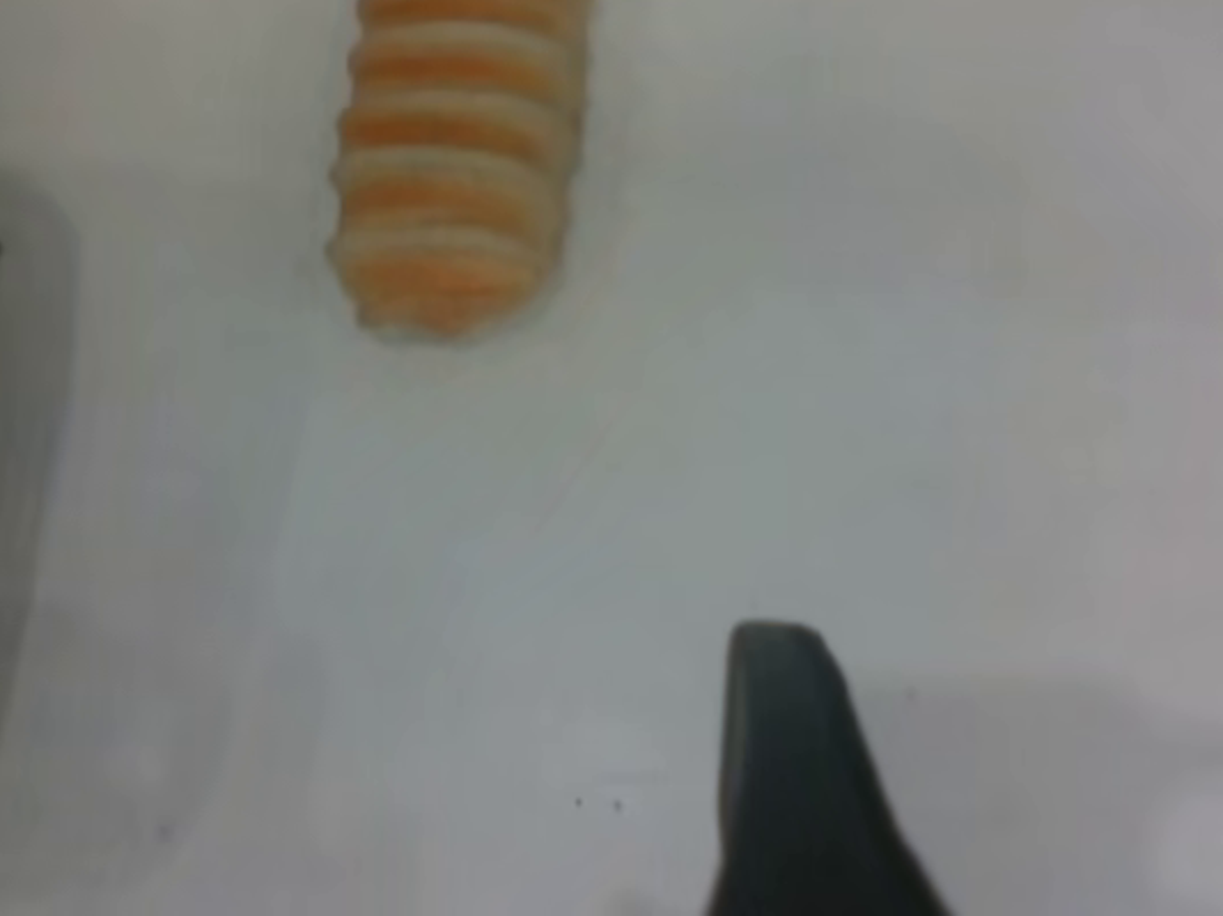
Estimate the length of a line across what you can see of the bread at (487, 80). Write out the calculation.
Physical size ≈ 6.6 cm
Edges: (347, 61), (586, 95)
Size in pixels = sqrt((586 - 347)^2 + (95 - 61)^2) = 241 px
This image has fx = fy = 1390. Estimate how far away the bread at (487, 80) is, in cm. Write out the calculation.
Distance from the camera = focal length * physical size / size in pixels = 1390 * 6.6 / 241 = 38.1 cm
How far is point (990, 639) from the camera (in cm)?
35.0
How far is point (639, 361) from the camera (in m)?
0.380
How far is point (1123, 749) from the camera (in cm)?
34.0
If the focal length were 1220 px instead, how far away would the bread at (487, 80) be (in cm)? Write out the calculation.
Distance from the camera = focal length * physical size / size in pixels = 1220 * 6.6 / 241 = 33.4 cm
